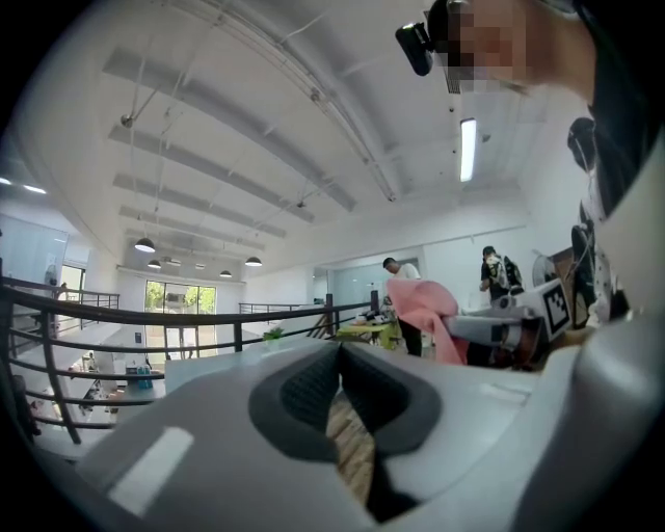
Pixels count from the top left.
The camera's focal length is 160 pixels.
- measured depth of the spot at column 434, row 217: 3356 mm
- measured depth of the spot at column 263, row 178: 3392 mm
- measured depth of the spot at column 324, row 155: 2803 mm
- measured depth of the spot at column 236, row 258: 6704 mm
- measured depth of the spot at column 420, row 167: 2879 mm
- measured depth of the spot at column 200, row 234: 4678 mm
